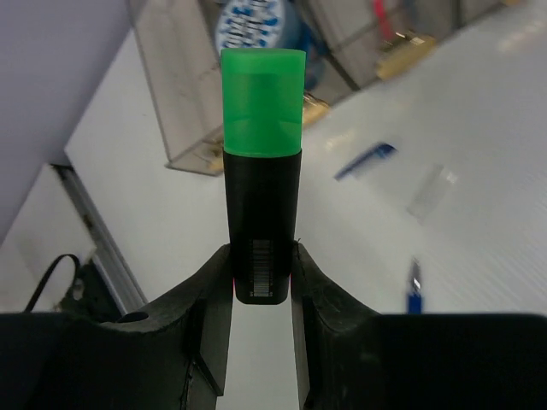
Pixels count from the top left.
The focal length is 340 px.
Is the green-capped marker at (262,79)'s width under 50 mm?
Yep
